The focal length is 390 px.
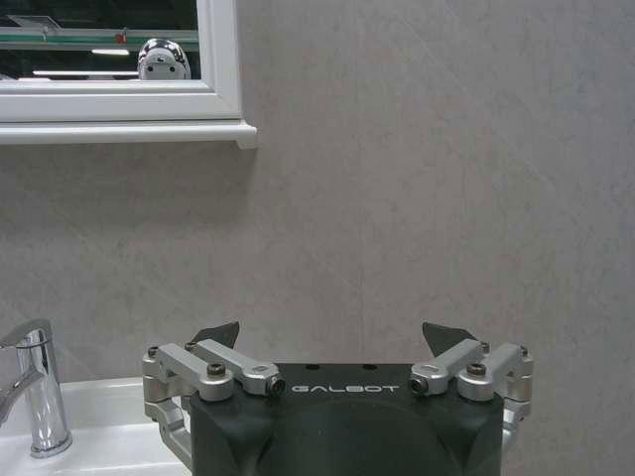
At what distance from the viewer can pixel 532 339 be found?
70.0cm

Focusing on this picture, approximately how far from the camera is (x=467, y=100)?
0.642 m

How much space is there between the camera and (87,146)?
58.1cm

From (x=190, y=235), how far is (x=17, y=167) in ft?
0.890

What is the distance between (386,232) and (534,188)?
0.278m

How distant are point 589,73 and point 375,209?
17.57 inches

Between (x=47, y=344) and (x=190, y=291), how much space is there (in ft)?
0.667

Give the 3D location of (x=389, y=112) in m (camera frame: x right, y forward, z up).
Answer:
(0.128, 0.630, 0.209)

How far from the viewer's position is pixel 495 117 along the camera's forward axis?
0.651m

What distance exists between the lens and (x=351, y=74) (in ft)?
2.025

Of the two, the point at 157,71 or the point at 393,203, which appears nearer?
the point at 157,71

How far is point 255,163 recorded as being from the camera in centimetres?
61.4

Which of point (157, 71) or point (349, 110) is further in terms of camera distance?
point (349, 110)

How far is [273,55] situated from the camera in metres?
0.600

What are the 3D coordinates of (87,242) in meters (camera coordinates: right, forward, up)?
(-0.348, 0.595, -0.004)

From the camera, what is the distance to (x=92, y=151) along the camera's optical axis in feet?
1.912

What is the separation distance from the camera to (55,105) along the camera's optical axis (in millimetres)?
471

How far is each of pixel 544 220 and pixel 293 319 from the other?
0.477 metres

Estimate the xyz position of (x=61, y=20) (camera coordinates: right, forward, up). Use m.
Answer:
(-0.328, 0.501, 0.288)

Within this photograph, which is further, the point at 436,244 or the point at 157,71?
the point at 436,244

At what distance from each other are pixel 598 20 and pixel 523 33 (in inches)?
5.46
